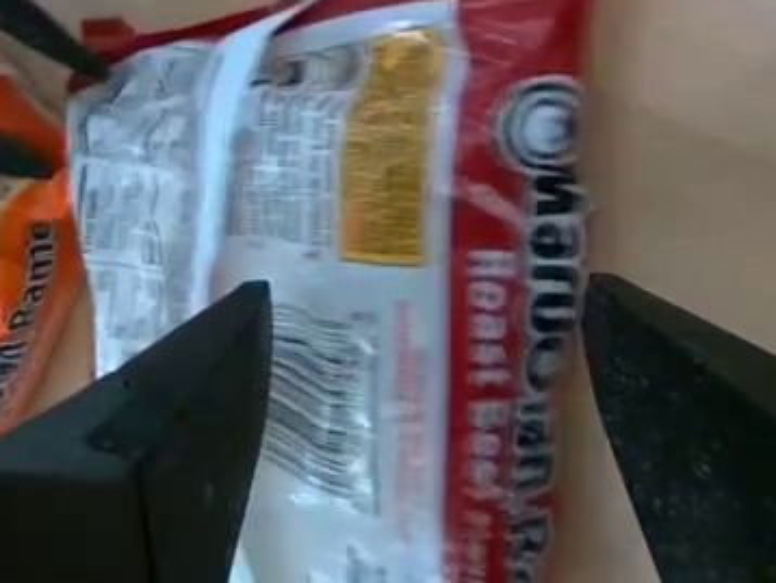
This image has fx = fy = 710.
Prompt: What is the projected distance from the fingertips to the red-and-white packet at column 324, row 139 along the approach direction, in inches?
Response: 0.5 in.

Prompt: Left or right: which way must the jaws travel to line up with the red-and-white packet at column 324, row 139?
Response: Left.

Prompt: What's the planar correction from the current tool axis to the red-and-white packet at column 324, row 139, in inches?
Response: Left by 0.7 in, then up by 1.0 in.

